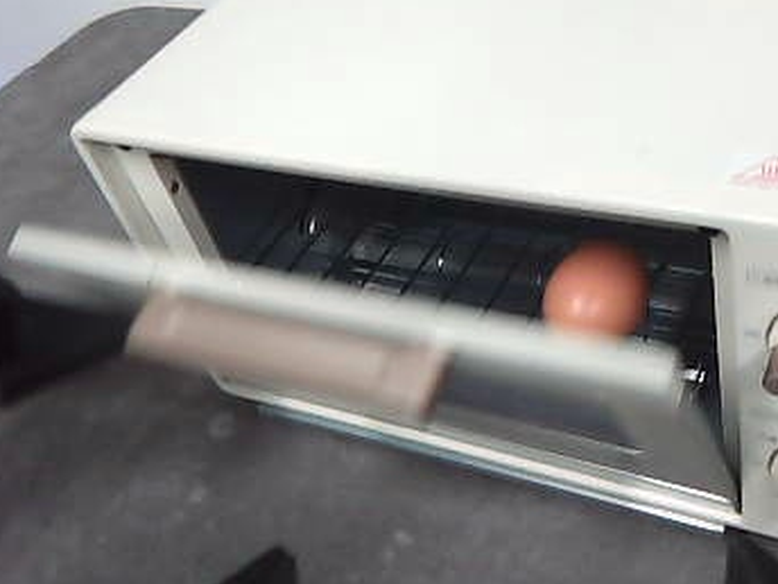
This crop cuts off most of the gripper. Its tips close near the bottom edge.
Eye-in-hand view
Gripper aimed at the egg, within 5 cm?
Nope.
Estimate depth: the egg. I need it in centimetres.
45.8 cm.
